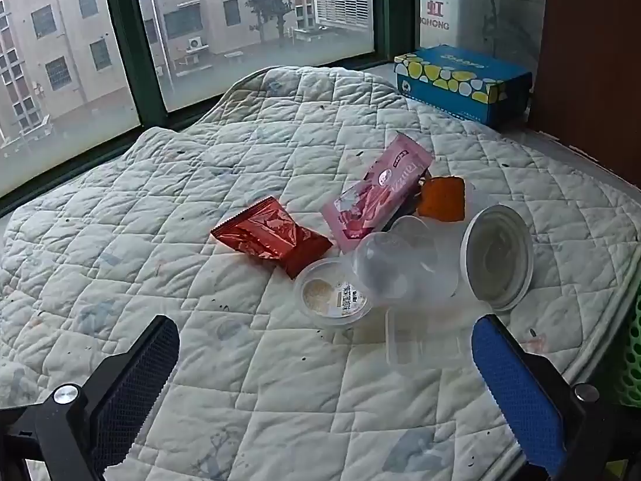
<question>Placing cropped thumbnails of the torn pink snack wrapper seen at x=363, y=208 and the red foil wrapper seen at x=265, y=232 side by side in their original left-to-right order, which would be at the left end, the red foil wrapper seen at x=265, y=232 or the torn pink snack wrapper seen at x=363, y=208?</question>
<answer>the red foil wrapper</answer>
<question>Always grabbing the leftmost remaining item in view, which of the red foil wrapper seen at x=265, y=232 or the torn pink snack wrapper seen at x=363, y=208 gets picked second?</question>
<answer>the torn pink snack wrapper</answer>
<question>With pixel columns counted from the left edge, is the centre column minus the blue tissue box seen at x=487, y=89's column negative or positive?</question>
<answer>negative</answer>
